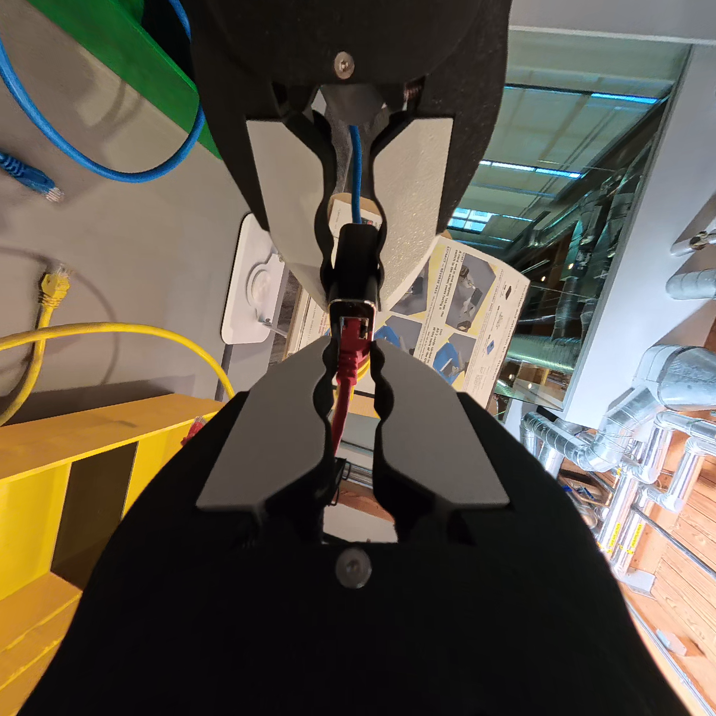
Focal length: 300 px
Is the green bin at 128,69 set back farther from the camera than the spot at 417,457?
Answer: Yes.
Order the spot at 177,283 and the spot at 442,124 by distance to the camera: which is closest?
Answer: spot at 442,124
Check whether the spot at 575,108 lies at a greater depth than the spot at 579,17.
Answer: Yes.
